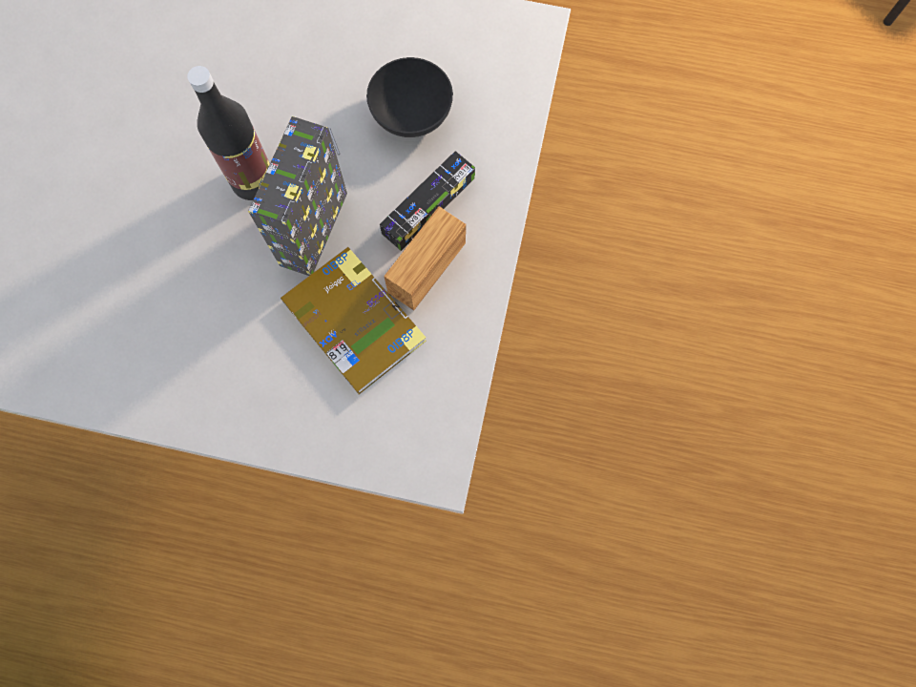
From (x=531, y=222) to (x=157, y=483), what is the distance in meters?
1.228

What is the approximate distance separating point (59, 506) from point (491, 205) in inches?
56.77

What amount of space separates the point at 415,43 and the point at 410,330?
0.547 metres

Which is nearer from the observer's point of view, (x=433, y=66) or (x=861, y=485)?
(x=433, y=66)

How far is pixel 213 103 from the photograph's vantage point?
1.125 meters

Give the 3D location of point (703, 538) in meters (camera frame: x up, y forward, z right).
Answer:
(-0.496, 2.043, 0.624)

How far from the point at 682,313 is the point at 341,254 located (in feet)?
3.956

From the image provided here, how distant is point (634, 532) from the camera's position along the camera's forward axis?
80.58 inches

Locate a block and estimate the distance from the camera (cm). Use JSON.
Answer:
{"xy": [426, 258], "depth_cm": 125.1}

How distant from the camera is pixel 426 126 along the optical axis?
1.395 metres

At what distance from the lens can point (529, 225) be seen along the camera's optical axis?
2278mm

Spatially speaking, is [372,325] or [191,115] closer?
[372,325]

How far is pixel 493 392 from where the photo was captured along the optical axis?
7.040 ft

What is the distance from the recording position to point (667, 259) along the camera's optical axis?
2.251 metres

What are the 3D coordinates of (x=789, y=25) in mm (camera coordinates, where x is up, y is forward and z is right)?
(974, 2461, 1015)

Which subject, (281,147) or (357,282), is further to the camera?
(357,282)

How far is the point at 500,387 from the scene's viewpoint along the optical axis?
2.149 meters

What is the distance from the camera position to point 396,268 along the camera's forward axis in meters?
1.246
